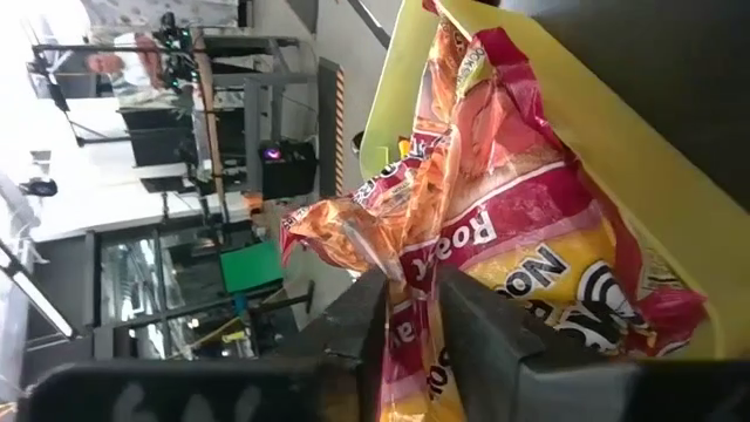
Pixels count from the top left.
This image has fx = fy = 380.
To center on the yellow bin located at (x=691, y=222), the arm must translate right.
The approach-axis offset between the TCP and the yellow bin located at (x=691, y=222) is 10 mm.
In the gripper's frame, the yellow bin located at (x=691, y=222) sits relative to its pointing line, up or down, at 14 mm up.
